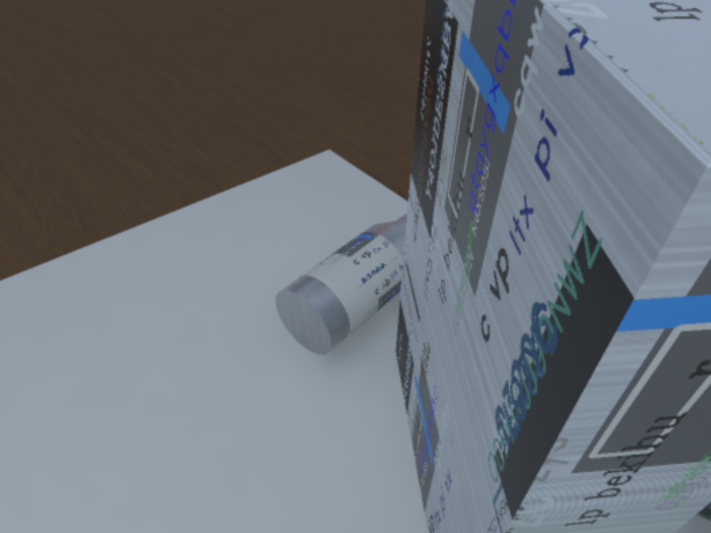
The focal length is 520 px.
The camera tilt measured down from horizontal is 41 deg.
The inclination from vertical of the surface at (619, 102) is 0 deg.
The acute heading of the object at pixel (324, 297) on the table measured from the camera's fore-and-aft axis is 41 deg.
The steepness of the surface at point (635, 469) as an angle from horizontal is 90 deg.
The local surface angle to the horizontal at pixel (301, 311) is 90 deg.
